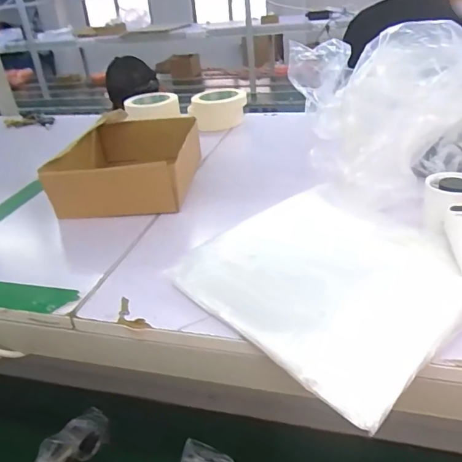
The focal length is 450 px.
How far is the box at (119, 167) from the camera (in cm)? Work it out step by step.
Endpoints: (38, 170), (199, 164)
True span ≈ 24.3 cm
Span in the image = √((199 - 38)² + (170 - 164)²) = 161 px
Distance from the camera = focal length × true span / span in the image = 450 × 24.3 / 161 = 67.9 cm
